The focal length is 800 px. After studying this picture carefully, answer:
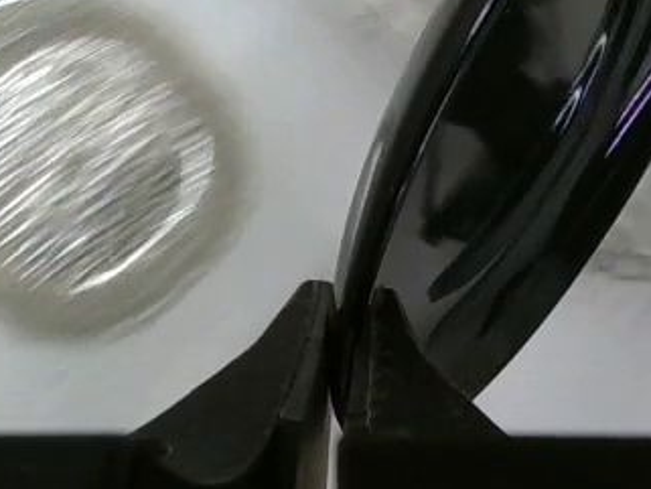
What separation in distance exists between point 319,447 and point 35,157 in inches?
11.39

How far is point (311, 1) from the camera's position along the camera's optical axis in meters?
0.414

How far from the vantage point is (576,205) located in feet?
0.658

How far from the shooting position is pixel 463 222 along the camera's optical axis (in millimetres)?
166

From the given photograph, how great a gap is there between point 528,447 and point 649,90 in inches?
7.33

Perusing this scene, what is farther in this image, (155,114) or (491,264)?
(155,114)

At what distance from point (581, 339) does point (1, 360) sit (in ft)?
1.018

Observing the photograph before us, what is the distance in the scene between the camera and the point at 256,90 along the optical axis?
40.3 centimetres

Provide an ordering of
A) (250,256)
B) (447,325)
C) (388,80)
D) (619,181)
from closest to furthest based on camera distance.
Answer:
(447,325) < (619,181) < (250,256) < (388,80)

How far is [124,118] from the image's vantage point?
0.376m

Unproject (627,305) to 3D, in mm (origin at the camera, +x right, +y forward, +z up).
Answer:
(185, 476, -37)

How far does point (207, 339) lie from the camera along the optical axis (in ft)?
1.281

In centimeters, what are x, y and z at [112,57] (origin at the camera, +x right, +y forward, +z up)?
(-9.9, 37.4, 8.7)

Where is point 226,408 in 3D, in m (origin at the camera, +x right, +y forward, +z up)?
(-0.011, 0.089, -0.018)

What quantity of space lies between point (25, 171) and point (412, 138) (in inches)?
11.44

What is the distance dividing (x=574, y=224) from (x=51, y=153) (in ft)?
0.823

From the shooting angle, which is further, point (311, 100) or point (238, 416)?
point (311, 100)

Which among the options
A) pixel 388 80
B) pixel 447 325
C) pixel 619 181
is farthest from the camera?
pixel 388 80

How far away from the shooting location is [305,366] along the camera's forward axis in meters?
0.103

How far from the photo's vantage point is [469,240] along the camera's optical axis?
0.171m

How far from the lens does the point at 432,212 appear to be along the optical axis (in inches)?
6.04

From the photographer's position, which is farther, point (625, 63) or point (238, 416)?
point (625, 63)

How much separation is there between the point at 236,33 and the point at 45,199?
0.403 ft
